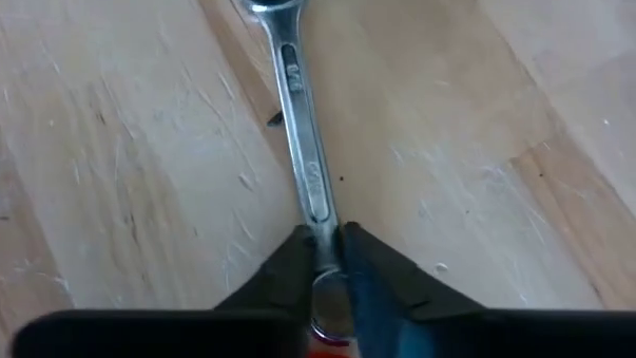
Input: Measured only along the gripper's pointing direction, how far away from the fingertips is the silver wrench located at (275, 4)?
Output: Roughly 1 centimeter.
Input: Tell me whether the silver wrench located at (275, 4) is left or right of the end effector.
Output: Should be left.
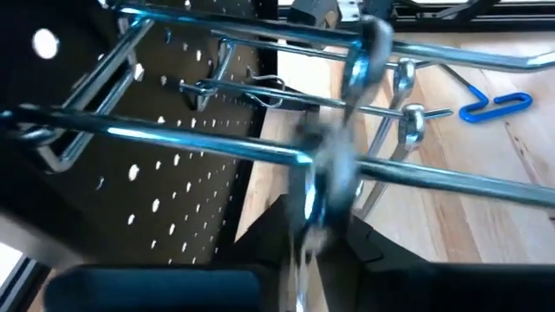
Input: Measured only along the gripper's pointing direction, how far away from the fingertips is the silver wrench located at (411, 122)?
Output: Roughly 4 centimeters.
Input: Tell me whether the silver wrench located at (411, 122) is left or right of the end effector.
Output: Should be right.
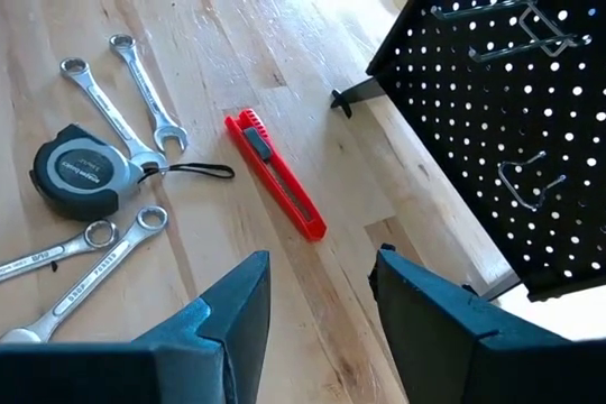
Input: Measured only along the gripper's pointing direction, how far away from the fingertips is the wrench located at (35, 332)?
Output: Roughly 9 centimeters.
Input: Tell me whether the wrench located at (35, 332) is left or right of the end effector.
Output: Should be left.
